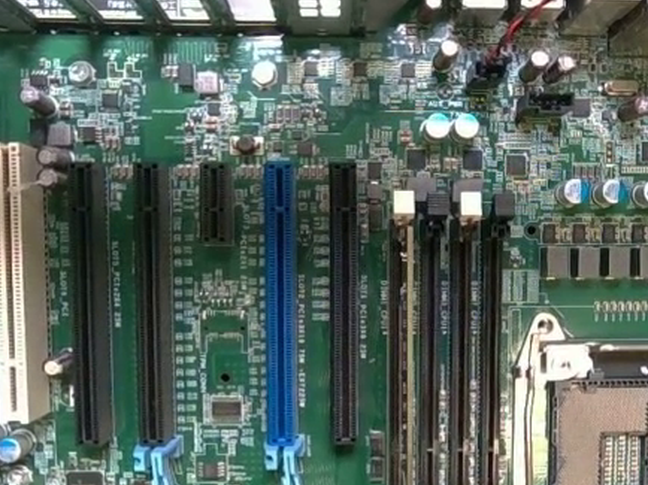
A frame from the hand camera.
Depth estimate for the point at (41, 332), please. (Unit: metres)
~0.193 metres
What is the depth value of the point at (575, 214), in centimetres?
~19.5 centimetres
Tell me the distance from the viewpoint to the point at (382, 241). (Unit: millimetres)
~197 millimetres
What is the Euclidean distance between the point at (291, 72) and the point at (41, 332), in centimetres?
~11.7 centimetres
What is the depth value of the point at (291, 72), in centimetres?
~20.0 centimetres
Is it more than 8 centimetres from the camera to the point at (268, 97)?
yes
